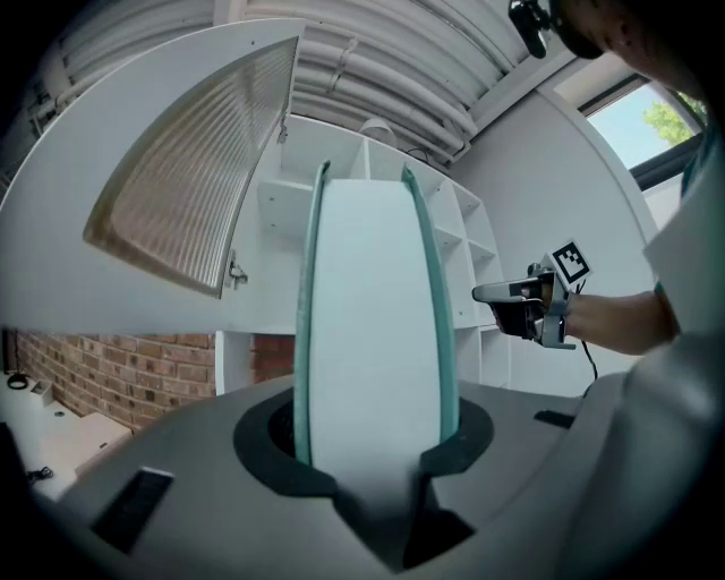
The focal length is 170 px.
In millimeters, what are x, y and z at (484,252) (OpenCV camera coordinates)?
(555, -165, 666)

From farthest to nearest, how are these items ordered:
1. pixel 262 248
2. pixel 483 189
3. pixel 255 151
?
pixel 483 189, pixel 262 248, pixel 255 151

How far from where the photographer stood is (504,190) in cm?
88.5

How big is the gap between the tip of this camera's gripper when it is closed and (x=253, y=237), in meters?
0.392

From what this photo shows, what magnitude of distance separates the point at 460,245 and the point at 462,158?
1.280m

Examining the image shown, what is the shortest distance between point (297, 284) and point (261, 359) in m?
0.285

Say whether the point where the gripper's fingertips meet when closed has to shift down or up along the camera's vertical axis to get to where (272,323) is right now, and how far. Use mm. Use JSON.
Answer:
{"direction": "down", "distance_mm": 51}

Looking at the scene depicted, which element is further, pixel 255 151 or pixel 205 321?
pixel 255 151

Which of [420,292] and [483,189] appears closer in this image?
[420,292]

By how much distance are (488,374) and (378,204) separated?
92.9cm

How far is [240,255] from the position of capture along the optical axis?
28.5 centimetres

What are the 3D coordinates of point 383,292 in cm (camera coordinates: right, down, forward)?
(0.9, 0.2, 7.0)

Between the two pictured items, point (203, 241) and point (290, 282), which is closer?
point (203, 241)

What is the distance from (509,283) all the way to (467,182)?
57.27 inches

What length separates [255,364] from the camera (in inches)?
19.47

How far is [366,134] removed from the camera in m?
0.653

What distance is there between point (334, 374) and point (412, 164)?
0.788 m

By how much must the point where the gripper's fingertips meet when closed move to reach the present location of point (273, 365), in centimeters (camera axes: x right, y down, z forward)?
(-30.5, 20.9, 40.8)

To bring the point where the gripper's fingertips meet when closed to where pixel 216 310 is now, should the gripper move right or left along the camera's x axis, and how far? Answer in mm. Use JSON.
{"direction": "left", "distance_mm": 212}

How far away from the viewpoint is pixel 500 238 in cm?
94.3

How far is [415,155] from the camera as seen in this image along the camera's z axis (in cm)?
115.6

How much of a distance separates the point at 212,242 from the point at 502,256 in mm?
1362

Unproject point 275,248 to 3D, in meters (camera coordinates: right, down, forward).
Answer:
(-0.278, -0.131, 0.520)

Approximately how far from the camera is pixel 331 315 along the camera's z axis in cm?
6.7

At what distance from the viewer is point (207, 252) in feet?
0.550

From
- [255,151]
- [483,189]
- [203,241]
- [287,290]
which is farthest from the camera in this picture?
[483,189]

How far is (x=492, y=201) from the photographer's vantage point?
0.979 m
